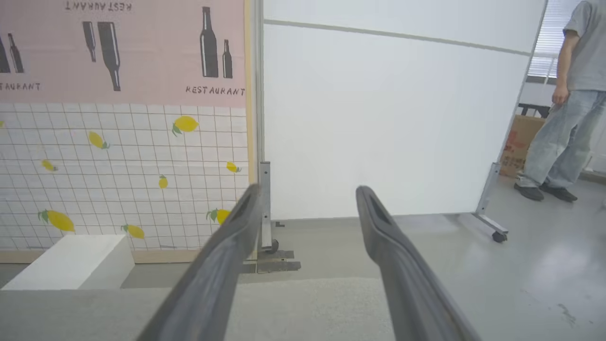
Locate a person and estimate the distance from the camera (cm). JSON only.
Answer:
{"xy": [564, 119], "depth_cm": 134.7}

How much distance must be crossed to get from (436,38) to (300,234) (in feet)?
3.237

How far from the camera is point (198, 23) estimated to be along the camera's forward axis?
2.088ft

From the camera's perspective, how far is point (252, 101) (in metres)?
0.730

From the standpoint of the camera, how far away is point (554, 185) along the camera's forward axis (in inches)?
59.93

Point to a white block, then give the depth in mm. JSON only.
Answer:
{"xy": [71, 257], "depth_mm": 712}

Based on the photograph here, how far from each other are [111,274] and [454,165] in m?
1.430

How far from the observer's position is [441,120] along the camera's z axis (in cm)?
99.5

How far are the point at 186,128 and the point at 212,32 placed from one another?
0.946 feet

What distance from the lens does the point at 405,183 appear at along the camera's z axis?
1.085m

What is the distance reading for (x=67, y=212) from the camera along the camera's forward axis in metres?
0.776

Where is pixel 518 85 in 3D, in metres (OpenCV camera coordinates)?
(0.926, -0.360, 0.971)

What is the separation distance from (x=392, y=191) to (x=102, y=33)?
118.0 cm

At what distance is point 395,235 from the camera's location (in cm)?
8.0

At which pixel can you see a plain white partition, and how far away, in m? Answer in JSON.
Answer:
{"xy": [378, 119], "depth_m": 0.963}

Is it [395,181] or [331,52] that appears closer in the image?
[331,52]

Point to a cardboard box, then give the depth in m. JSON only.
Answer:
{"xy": [518, 141], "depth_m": 1.849}

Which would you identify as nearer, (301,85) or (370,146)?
(301,85)

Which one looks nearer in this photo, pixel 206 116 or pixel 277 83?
pixel 206 116

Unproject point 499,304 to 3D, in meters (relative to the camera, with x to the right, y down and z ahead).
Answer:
(0.653, 0.453, 0.747)

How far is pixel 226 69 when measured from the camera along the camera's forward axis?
687 millimetres
